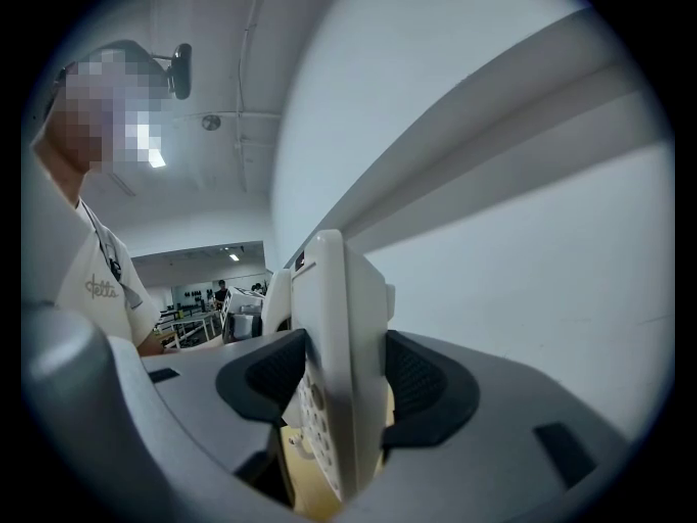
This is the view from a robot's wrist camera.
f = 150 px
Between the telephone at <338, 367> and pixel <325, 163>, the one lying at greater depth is pixel <325, 163>.
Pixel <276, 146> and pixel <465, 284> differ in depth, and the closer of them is pixel <465, 284>.
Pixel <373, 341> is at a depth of 0.079 metres.
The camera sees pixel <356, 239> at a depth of 0.684 metres.
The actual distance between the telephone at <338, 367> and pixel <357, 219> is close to 0.630 metres.
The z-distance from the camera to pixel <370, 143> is 0.294 metres.
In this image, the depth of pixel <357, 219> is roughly 0.652 metres.
